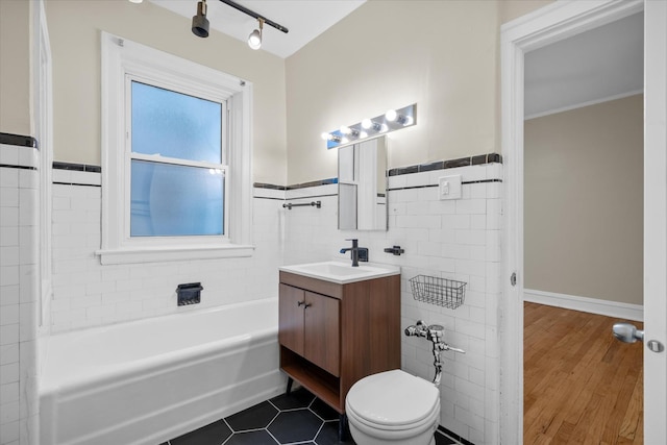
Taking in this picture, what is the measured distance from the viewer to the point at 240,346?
1.98 m

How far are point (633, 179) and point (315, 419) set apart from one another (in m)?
4.25

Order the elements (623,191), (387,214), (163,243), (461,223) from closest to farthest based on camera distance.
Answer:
(461,223), (387,214), (163,243), (623,191)

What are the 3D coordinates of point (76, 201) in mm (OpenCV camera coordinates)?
(-1677, -136, 2027)

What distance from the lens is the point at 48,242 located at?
187cm

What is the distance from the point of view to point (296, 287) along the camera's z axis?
2033 millimetres

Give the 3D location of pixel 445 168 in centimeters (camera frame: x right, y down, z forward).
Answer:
(64, -31, 178)

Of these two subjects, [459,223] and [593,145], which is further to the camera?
[593,145]

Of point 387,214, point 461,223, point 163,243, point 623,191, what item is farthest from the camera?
point 623,191

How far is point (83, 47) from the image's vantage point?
206 centimetres

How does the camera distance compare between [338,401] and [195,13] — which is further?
[195,13]

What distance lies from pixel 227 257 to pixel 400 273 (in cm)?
152

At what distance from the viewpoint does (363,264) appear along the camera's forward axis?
2.26m

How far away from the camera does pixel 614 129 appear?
12.1ft

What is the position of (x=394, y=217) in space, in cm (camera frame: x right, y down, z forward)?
(40, -3, 206)

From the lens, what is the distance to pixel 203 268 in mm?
2574

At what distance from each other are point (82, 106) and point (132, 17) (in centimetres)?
76

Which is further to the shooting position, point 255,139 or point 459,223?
point 255,139

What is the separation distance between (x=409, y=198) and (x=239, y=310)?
5.70 ft

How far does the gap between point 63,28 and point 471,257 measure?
2.88m

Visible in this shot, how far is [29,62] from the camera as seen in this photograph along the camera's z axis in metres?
1.27

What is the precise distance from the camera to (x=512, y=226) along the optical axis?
5.23 ft

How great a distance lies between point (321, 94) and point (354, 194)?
991mm
